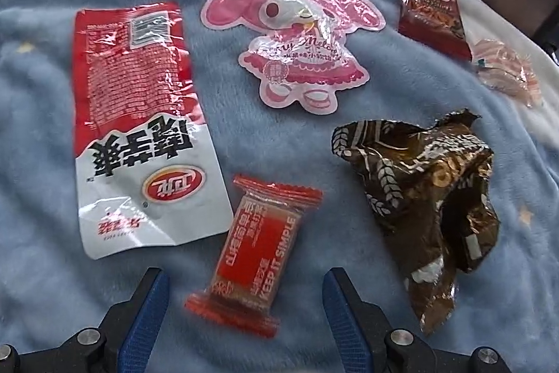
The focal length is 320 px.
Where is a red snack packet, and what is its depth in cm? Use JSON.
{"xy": [239, 295], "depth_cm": 11.1}
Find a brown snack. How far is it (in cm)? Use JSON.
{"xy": [423, 178], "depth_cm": 10.6}
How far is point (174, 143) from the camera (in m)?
0.13
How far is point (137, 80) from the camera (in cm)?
14.1
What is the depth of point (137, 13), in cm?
15.6
